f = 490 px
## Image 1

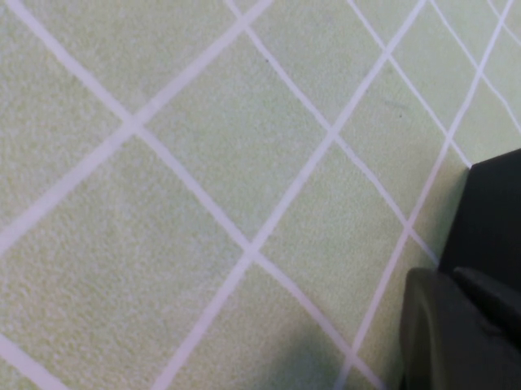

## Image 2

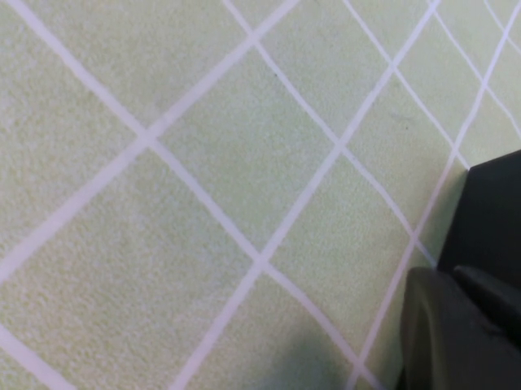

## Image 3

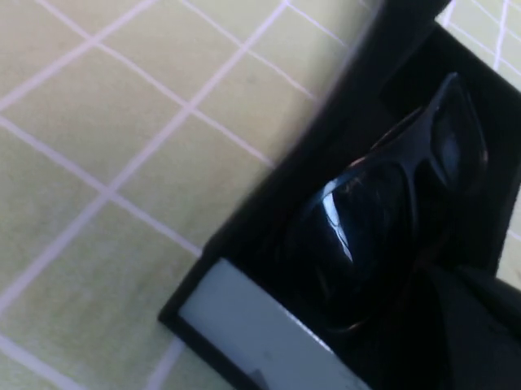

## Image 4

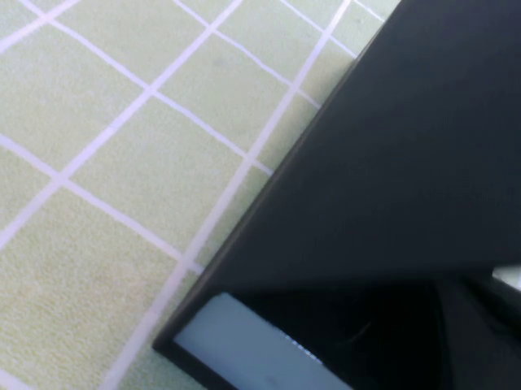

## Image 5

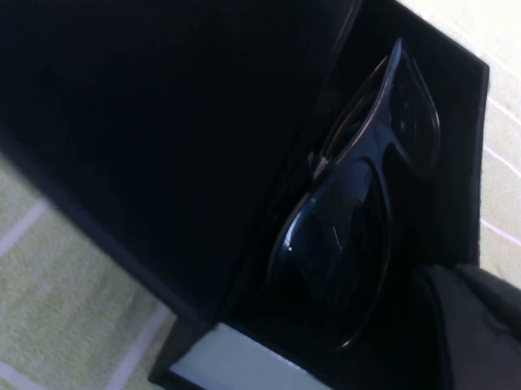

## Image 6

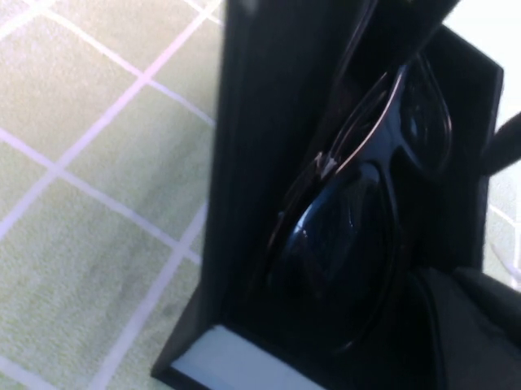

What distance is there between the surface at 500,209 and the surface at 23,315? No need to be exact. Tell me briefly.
Somewhere around 192 millimetres.
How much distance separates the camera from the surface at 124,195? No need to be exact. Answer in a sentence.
It's 137 millimetres away.
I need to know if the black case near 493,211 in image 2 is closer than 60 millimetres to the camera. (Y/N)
N.
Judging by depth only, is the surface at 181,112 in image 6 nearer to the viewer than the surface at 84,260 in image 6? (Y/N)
N.
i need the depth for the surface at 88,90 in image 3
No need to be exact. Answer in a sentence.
I'd say 154 millimetres.
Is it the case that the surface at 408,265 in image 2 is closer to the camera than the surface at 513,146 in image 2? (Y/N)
Y.
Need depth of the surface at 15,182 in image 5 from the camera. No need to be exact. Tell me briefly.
Estimated at 123 millimetres.
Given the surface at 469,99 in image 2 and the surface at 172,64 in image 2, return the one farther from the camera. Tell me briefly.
Farther: the surface at 469,99 in image 2
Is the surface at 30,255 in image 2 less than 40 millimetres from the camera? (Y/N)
N.
